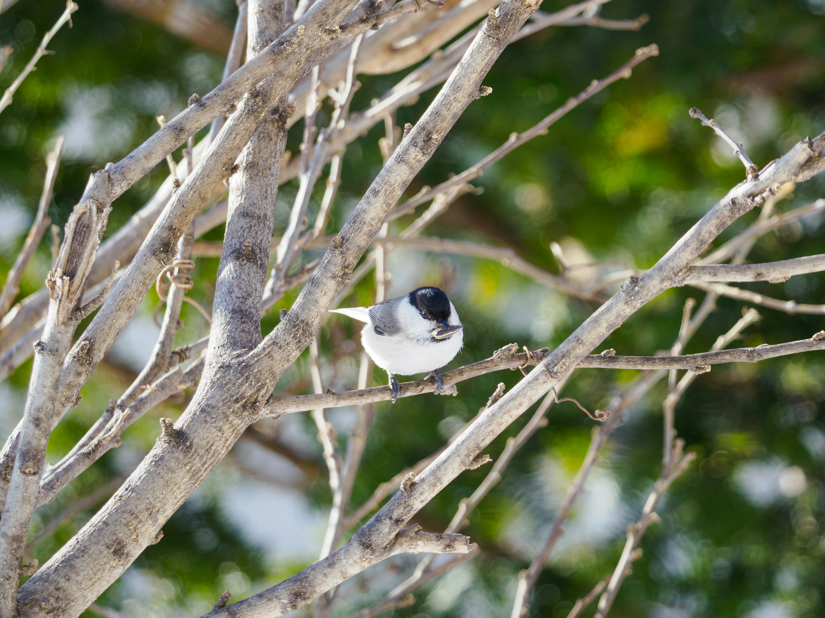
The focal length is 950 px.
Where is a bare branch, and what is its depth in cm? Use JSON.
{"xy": [407, 388], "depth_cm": 56.8}
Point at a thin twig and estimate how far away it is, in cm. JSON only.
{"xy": [538, 127], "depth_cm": 63.7}
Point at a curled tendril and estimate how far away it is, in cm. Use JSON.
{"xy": [595, 417], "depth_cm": 55.8}
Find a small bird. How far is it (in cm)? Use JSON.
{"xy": [411, 334], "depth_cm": 70.2}
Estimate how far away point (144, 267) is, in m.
0.51
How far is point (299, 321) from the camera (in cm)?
49.3
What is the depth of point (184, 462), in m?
0.48
